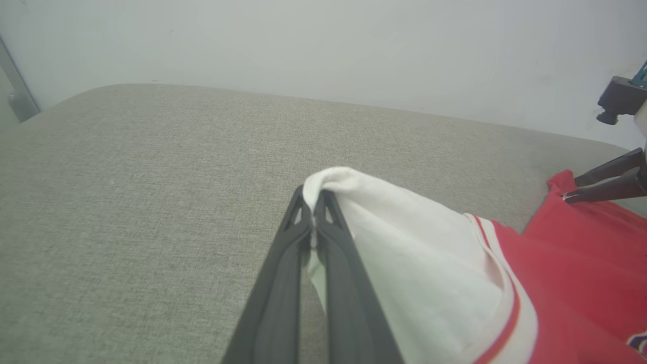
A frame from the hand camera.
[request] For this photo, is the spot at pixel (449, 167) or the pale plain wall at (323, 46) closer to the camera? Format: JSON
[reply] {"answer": "spot at pixel (449, 167)"}
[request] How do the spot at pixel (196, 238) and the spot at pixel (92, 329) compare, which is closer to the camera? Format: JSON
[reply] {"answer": "spot at pixel (92, 329)"}
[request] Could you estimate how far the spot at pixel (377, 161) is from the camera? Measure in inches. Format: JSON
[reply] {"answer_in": 10.9}
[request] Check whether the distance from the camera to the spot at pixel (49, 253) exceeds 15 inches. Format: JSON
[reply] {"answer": false}
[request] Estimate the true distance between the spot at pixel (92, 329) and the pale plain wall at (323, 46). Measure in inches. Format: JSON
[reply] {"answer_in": 21.4}
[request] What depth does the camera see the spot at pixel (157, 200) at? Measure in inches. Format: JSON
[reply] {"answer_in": 7.8}
